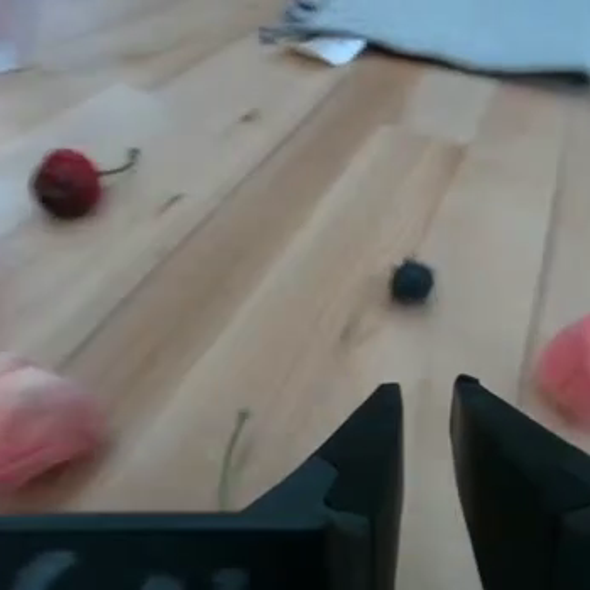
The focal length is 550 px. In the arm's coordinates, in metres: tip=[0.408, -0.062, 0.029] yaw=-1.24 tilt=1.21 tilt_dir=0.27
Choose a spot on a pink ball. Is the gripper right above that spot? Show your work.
Pink ball: pixel (19, 425)
Where the gripper would land: (392, 498)
Offset right in the image ≈ -0.083 m
Offset up in the image ≈ 0.000 m
Image right, in the arm's axes = (cos(yaw), sin(yaw)) = (cos(-1.24), sin(-1.24)) = (0.325, -0.946)
Image up, in the arm's axes = (-sin(yaw), cos(yaw)) = (0.946, 0.325)
Move = offset right * image right + offset up * image up = -0.083 * (0.325, -0.946) + 0.000 * (0.946, 0.325) = (-0.027, 0.079) m
Target = tip + move = (0.408, -0.062) + (-0.027, 0.079) = (0.381, 0.017) m
Distance to move = sqrt((-0.027)^2 + 0.079^2) = 0.083 m
Lined up (within 0.02 m)? 0.083 >= 0.02, so no
